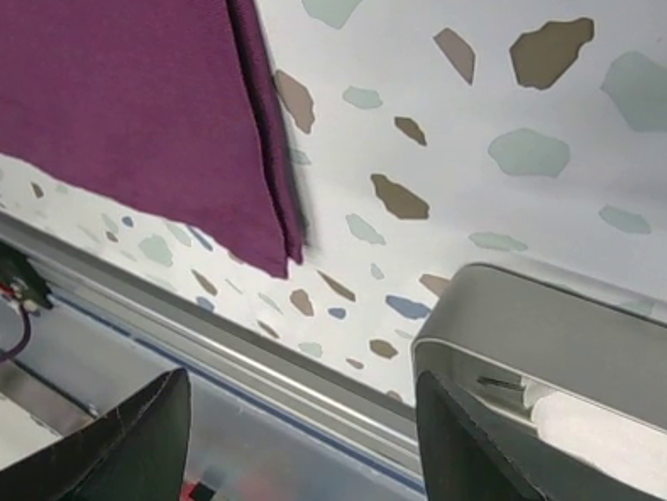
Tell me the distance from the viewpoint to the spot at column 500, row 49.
Around 14.1cm.

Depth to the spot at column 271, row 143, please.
Around 20.2cm.

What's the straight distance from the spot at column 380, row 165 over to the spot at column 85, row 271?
Around 30.2cm.

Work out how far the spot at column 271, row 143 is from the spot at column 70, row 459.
Around 13.1cm.

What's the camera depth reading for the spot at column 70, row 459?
Around 8.7cm.

